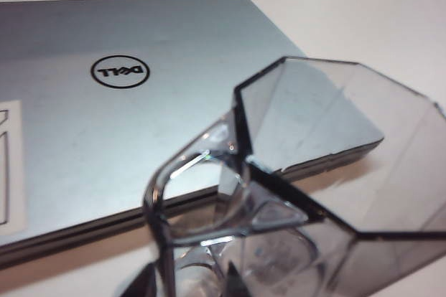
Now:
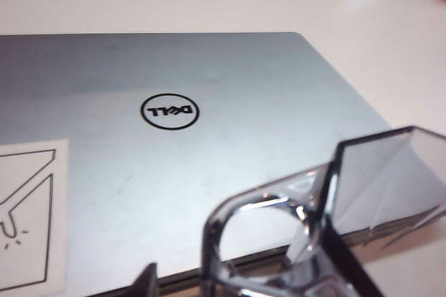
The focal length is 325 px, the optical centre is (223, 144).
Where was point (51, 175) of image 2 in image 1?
[5, 133]
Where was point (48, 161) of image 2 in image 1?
[1, 120]
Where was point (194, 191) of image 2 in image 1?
[145, 142]
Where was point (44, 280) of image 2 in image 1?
[6, 222]
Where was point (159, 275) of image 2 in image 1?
[114, 212]
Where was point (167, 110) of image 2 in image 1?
[118, 71]
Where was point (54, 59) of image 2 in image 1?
[1, 25]
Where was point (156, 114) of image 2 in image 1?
[106, 74]
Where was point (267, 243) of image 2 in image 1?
[212, 181]
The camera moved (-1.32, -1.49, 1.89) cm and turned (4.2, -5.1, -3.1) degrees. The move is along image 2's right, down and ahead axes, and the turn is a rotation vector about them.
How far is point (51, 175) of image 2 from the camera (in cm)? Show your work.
In image 1: (5, 133)
Lens distortion: small
Corrected for the turn = (5, 133) rotated by (-4.2, 5.1, 3.1) degrees = (45, 146)
Disparity in y = 146 - 175 = -29 px
Pixels from centre = 146 - 144 = 2 px
Depth = (focal length · move down - pixels from centre · move ahead) / disparity = (325 · (-1.49) - 2 · 1.89) / (-29) = (-484.25 - 3.78) / (-29) = -488.03 / (-29) = 16.8 cm
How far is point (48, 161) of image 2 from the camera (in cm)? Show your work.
In image 1: (1, 120)
Lens distortion: small
Corrected for the turn = (1, 120) rotated by (-4.2, 5.1, 3.1) degrees = (43, 134)
Disparity in y = 134 - 161 = -27 px
Pixels from centre = 134 - 144 = -10 px
Depth = (focal length · move down - pixels from centre · move ahead) / disparity = (325 · (-1.49) - (-10) · 1.89) / (-27) = (-484.25 - (-18.9)) / (-27) = -465.35 / (-27) = 17.2 cm
